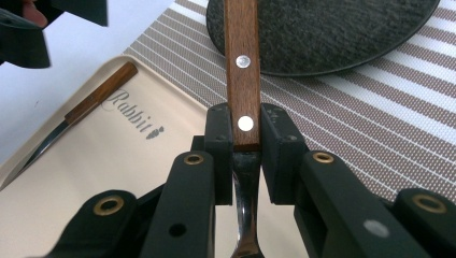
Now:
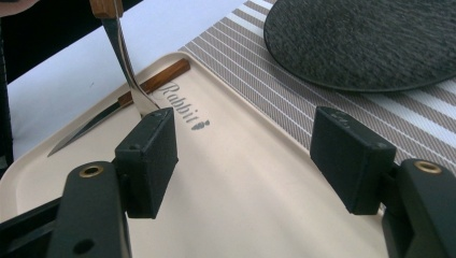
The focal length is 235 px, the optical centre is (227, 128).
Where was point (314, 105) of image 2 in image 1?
[268, 96]
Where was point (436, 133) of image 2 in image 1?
[384, 108]
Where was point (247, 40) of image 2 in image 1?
[193, 31]
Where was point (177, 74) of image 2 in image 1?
[125, 80]
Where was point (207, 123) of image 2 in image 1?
[161, 129]
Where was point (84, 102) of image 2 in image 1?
[30, 125]
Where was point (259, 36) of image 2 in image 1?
[204, 25]
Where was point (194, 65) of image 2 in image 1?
[140, 67]
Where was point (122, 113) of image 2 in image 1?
[71, 132]
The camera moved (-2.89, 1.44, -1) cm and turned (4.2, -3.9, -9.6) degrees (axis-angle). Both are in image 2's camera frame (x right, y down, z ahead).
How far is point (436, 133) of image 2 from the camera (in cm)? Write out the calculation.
In image 1: (384, 108)
Lens distortion: small
Corrected for the turn = (384, 108) rotated by (-4.2, 3.9, 9.6) degrees = (408, 154)
Shift in x = 408 − 436 = -28 px
Pixels from centre = 408 − 227 = 181 px
Depth = (focal length × move right − pixels from centre × move ahead) ÷ shift = (235 × (-2.89) − 181 × (-1)) ÷ (-28) = (-679.15 − (-181)) ÷ (-28) = -498.15 ÷ (-28) = 17.8 cm
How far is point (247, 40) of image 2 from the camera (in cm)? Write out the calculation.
In image 1: (193, 31)
Lens distortion: small
Corrected for the turn = (193, 31) rotated by (-4.2, 3.9, 9.6) degrees = (224, 48)
Shift in x = 224 − 247 = -23 px
Pixels from centre = 224 − 227 = -3 px
Depth = (focal length × move right − pixels from centre × move ahead) ÷ shift = (235 × (-2.89) − (-3) × (-1)) ÷ (-23) = (-679.15 − 3) ÷ (-23) = -682.15 ÷ (-23) = 29.7 cm
